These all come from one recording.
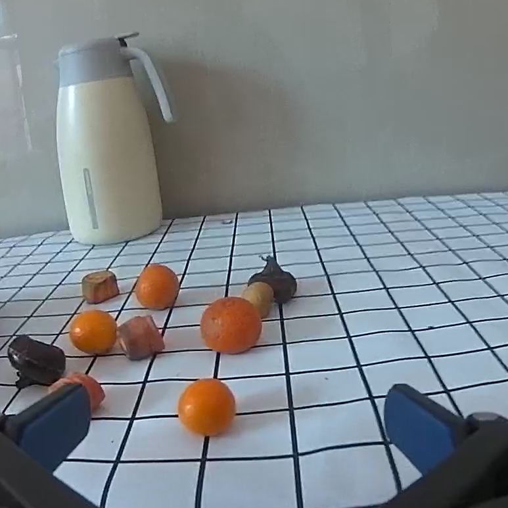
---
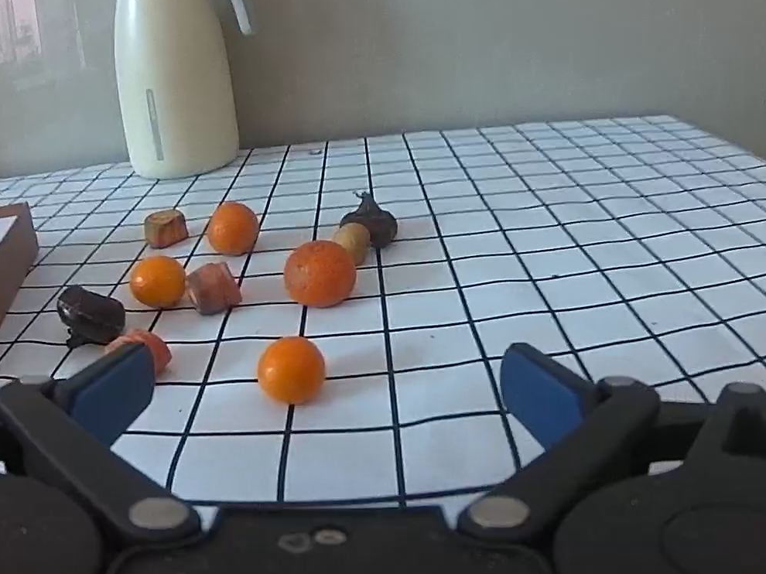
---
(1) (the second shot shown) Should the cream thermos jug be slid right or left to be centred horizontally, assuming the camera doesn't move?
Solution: Right
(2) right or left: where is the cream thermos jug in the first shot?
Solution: Left
